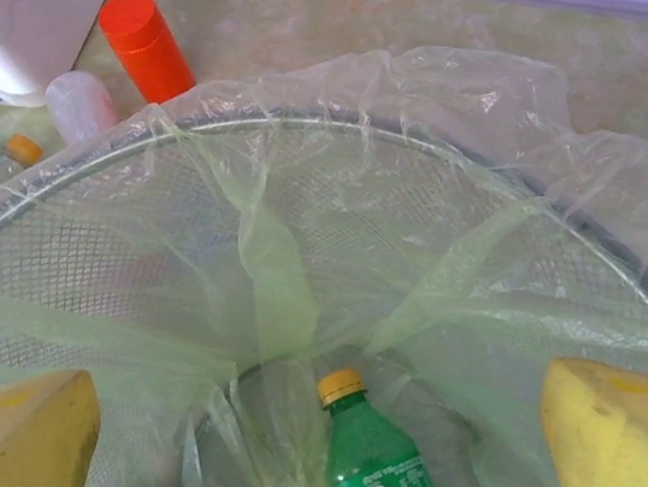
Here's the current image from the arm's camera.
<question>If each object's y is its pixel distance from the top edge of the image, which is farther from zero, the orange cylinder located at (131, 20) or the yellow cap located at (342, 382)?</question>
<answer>the yellow cap</answer>
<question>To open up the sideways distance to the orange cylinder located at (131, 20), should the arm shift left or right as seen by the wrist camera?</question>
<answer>right</answer>
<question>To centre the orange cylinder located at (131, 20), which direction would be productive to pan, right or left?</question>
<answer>left</answer>
